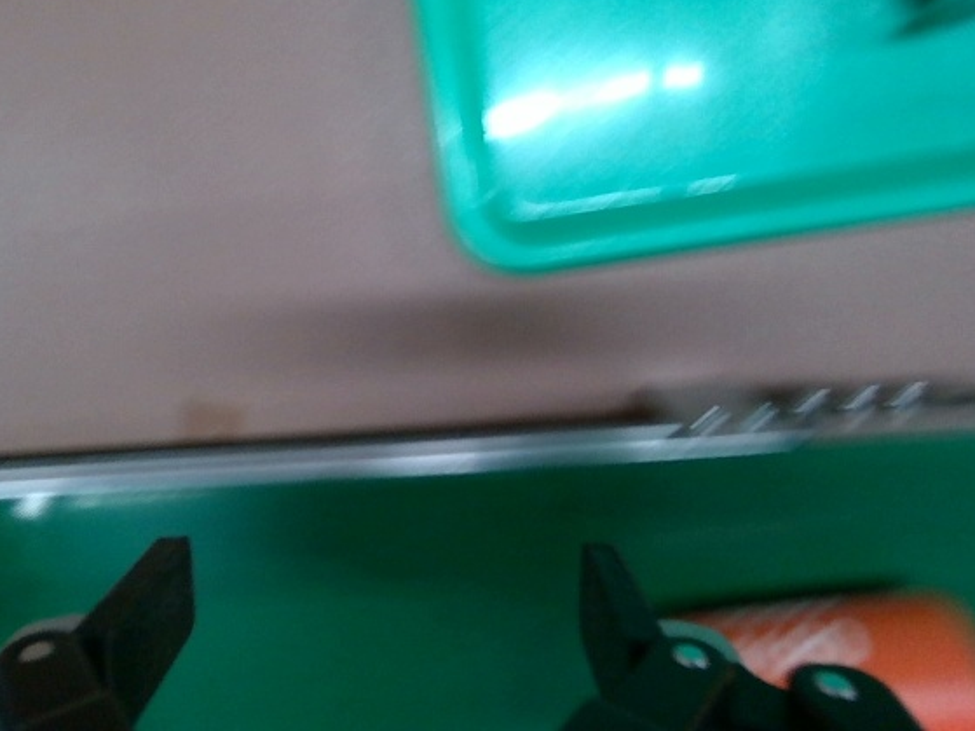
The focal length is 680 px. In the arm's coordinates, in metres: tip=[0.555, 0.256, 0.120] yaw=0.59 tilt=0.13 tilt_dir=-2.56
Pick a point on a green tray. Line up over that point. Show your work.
Green tray: at (695, 68)
Going straight down, the gripper lands at: (424, 480)
Offset right in the image: about 0.096 m
Offset up in the image: about 0.140 m
Image right, in the arm's axes = (cos(yaw), sin(yaw)) = (cos(0.59), sin(0.59)) = (0.831, 0.556)
Image up, in the arm's axes = (-sin(yaw), cos(yaw)) = (-0.556, 0.831)
Move = offset right * image right + offset up * image up = 0.096 * (0.831, 0.556) + 0.140 * (-0.556, 0.831) = (0.002, 0.170) m
Target = tip + move = (0.555, 0.256) + (0.002, 0.170) = (0.557, 0.426) m
Length of the move = sqrt(0.002^2 + 0.170^2) = 0.170 m
Lined up already (within 0.02 m)? 0.170 >= 0.02, so no
